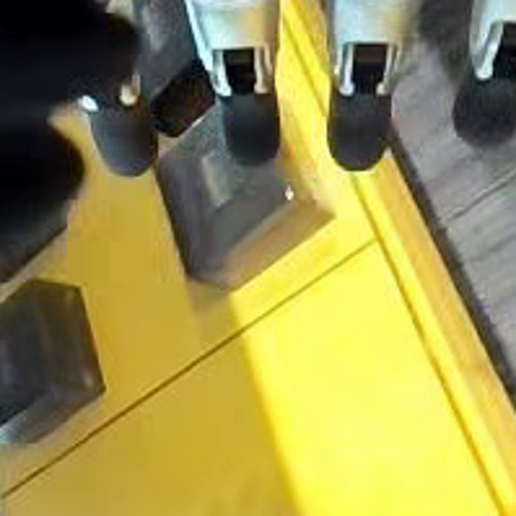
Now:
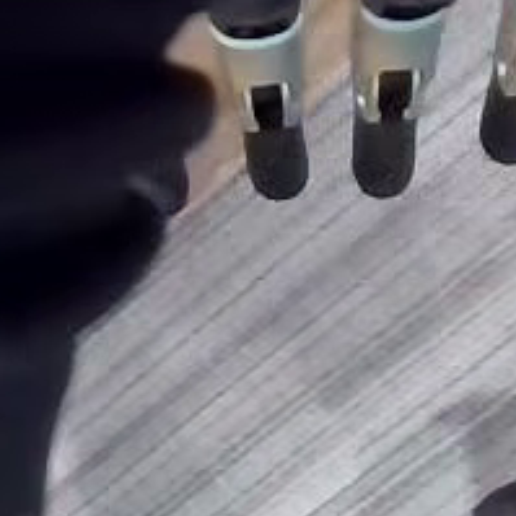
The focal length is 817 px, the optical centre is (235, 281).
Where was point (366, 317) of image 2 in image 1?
out of view
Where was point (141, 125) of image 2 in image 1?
on the gripper
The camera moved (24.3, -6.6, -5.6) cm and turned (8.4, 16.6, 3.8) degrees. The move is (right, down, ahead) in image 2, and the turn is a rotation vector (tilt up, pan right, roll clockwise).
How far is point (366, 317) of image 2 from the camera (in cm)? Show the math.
Same point in image 1: out of view, so can't triangulate
Depth ≈ 62.7 cm
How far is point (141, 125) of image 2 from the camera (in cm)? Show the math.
Same point in image 1: it moves with the camera, so can't triangulate
Depth ≈ 6.5 cm
